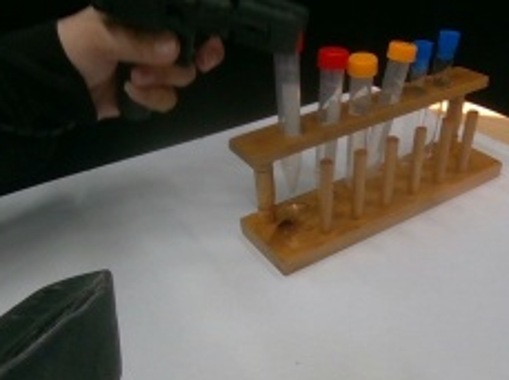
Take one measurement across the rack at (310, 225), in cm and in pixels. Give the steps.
Real span: about 9.2 cm
Edge pixels: (352, 115), (388, 228)
Apparent span = sqrt((388 - 352)^2 + (228 - 115)^2) = 119 px
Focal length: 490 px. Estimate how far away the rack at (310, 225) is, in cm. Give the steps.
Distance from the camera = focal length * real span / apparent span = 490 * 9.2 / 119 = 37.9 cm
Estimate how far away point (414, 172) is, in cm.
39.5
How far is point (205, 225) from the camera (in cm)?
41.0
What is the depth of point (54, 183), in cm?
47.6
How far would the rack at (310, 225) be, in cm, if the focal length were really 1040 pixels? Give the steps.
Distance from the camera = focal length * real span / apparent span = 1040 * 9.2 / 119 = 80.4 cm
